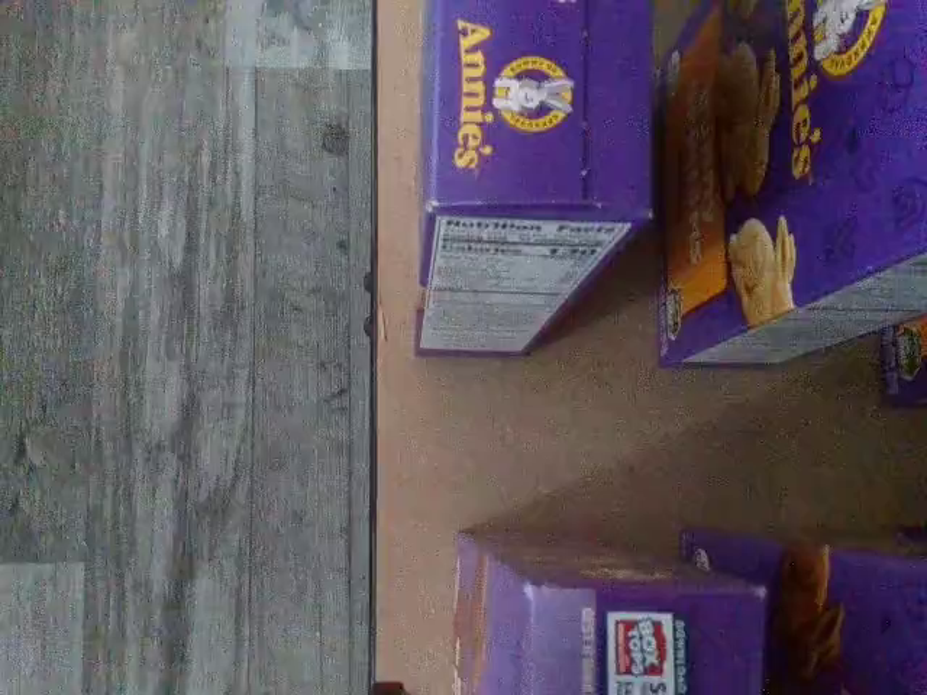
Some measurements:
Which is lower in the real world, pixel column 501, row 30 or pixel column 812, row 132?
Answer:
The one that's lower is pixel column 812, row 132.
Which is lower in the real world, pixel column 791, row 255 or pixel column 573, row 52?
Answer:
The one that's lower is pixel column 791, row 255.
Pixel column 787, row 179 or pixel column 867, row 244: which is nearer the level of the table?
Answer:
The one that's lower is pixel column 787, row 179.
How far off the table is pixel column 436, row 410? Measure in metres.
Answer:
Relative to the table, the height of pixel column 436, row 410 is 0.000 m.
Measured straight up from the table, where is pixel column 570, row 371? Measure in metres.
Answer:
Pixel column 570, row 371 is 0.000 m above the table.
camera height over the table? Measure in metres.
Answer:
The camera is 0.371 m above the table.
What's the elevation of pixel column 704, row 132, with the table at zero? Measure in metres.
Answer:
Relative to the table, the height of pixel column 704, row 132 is 0.067 m.
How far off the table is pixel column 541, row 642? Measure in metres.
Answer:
Relative to the table, the height of pixel column 541, row 642 is 0.204 m.
